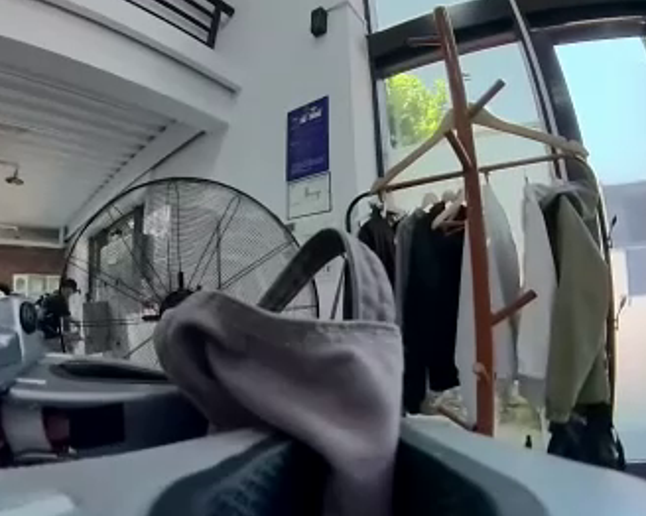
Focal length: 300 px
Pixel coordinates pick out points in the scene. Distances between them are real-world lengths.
What is the distance between pixel (x=231, y=245) and pixel (x=288, y=20), measured point to point? Answer: 6.0 ft.
How far is pixel (x=251, y=79) from pixel (x=237, y=85)? Answer: 0.5 ft.
Now find how far pixel (x=347, y=217) is from pixel (x=292, y=75). Answer: 3.4 ft.
closest to cam between pixel (x=251, y=79) and pixel (x=347, y=217)? Answer: Pixel (x=347, y=217).
Need the farther of pixel (x=237, y=85) and pixel (x=231, y=245) from the camera. Answer: Pixel (x=237, y=85).
